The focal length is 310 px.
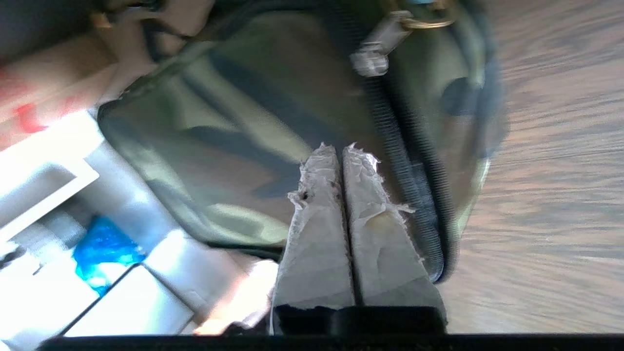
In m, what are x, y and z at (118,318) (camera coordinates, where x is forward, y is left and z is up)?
(2.016, 1.262, -0.913)

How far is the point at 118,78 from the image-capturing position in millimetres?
622

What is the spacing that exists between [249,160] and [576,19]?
244 mm

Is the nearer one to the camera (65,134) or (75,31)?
(75,31)

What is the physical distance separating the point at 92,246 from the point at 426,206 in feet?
7.040

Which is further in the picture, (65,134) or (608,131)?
(65,134)

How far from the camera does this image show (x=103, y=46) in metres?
0.562

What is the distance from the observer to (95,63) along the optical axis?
1.812 ft

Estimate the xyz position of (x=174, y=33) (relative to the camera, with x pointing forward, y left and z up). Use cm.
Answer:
(44.9, 19.9, 20.7)

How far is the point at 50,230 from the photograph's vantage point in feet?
5.480

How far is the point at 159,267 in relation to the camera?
194.3 cm

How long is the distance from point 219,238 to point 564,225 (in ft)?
1.165

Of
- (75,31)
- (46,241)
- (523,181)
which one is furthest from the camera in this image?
(46,241)

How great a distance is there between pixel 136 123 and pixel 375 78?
8.45 inches

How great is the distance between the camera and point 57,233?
169.7 cm

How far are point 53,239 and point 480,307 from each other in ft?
6.783

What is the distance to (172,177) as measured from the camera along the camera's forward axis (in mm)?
301

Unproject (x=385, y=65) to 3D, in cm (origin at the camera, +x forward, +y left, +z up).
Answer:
(14.4, -3.3, 5.1)

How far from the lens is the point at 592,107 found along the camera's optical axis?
237 millimetres

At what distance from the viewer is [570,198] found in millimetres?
289

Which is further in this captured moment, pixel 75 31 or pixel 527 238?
pixel 75 31

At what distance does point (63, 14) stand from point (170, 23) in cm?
13.8

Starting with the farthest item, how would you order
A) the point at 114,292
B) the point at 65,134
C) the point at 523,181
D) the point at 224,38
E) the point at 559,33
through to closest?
the point at 114,292 > the point at 65,134 > the point at 523,181 > the point at 559,33 > the point at 224,38
